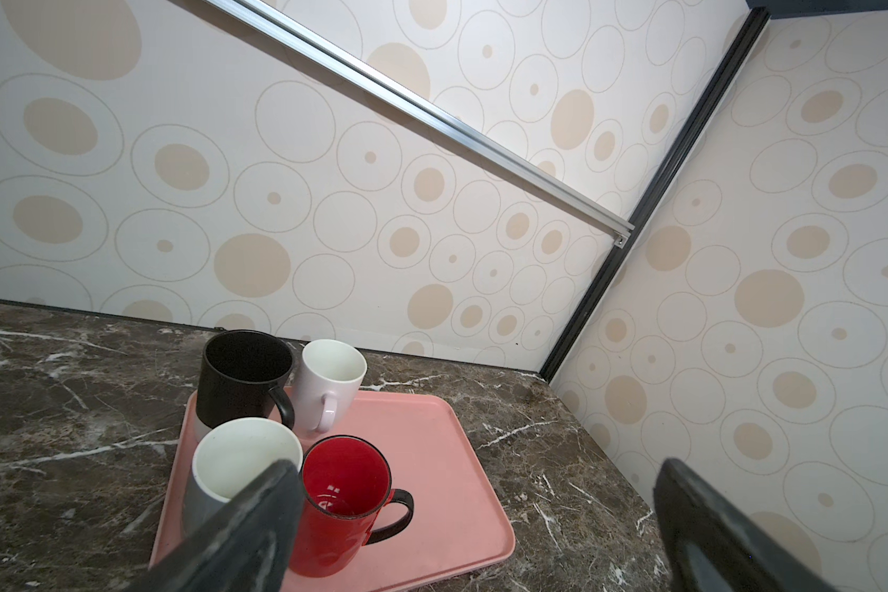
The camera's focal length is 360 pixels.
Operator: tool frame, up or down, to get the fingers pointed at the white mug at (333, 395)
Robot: Down.
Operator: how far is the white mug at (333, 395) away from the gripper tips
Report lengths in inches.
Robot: 14.9 in.
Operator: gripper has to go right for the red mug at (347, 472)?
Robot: No.
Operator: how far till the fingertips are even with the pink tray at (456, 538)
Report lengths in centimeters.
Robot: 19.4 cm.
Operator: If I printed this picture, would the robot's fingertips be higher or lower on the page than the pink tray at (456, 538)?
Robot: Higher.
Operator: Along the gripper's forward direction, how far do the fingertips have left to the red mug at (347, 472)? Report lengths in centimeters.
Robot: 19.4 cm.
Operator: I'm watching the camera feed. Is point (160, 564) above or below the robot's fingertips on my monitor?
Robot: Below.
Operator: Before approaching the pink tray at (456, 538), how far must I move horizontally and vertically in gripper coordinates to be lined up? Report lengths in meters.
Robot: Left by 0.023 m, then down by 0.379 m.
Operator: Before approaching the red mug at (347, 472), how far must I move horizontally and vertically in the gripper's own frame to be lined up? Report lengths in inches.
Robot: Left by 5.5 in, then down by 10.3 in.
